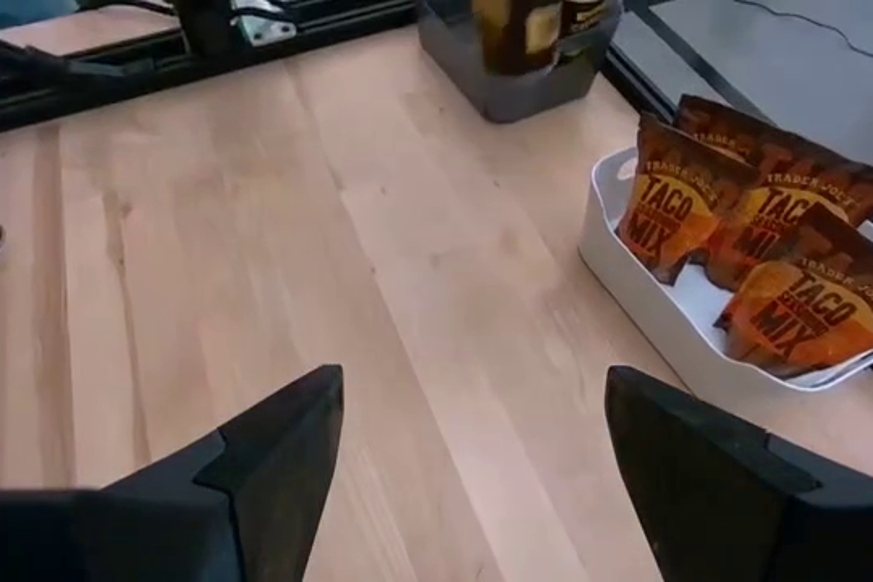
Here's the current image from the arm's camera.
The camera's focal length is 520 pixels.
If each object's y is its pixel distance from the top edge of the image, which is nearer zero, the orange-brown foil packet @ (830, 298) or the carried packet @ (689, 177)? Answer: The carried packet.
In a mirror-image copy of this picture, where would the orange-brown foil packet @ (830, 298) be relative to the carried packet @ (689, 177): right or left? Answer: Left.
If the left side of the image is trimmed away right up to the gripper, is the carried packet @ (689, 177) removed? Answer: No.
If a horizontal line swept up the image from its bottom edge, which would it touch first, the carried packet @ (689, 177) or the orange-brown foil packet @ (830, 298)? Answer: The orange-brown foil packet.
